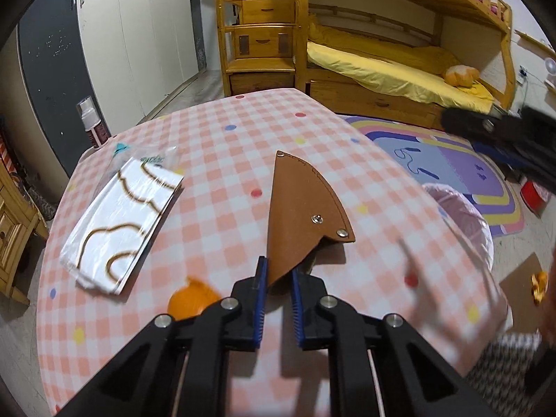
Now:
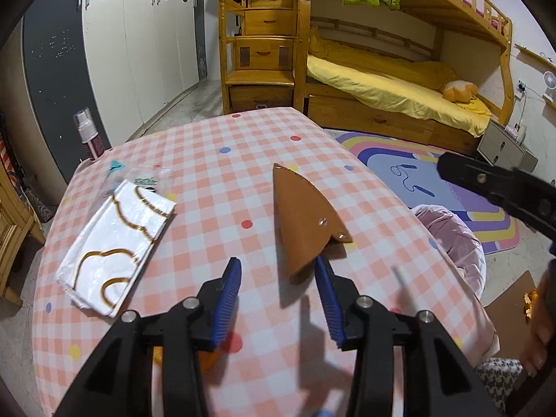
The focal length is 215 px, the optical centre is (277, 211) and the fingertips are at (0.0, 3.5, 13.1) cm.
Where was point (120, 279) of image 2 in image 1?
[126, 253]
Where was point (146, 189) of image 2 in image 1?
[153, 165]
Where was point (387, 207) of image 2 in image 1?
[396, 178]
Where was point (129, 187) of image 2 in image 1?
[135, 164]
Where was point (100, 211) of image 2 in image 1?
[106, 188]
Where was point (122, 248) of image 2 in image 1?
[129, 222]
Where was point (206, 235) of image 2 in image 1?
[215, 206]
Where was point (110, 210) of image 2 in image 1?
[116, 187]
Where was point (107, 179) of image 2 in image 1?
[112, 162]
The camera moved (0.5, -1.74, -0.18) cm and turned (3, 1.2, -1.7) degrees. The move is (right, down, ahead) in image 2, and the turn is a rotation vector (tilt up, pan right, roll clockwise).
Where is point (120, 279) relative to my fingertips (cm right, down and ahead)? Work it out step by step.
In image 1: (126, 253)
Lens distortion: too large to triangulate
Depth by eye ≈ 12.3 cm
Right of the camera ≈ -11.7 cm
Down from the camera ≈ 5.1 cm
Offset = (right, down, depth) - fingertips = (-11.7, 5.1, 12.3) - (0.0, 3.5, 13.1) = (-11.7, 1.6, -0.8) cm
If I closed now, would that point be between the fingertips? no
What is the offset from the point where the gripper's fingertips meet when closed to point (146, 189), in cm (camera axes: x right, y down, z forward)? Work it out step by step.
In image 1: (153, 165)
Lens distortion: too large to triangulate
Depth by eye ≈ 19.3 cm
Right of the camera ≈ -13.6 cm
Down from the camera ≈ -2.3 cm
Offset = (right, down, depth) - fingertips = (-13.6, -2.3, 19.3) - (0.0, 3.5, 13.1) = (-13.6, -5.8, 6.2) cm
If I closed now, would that point be between the fingertips? no
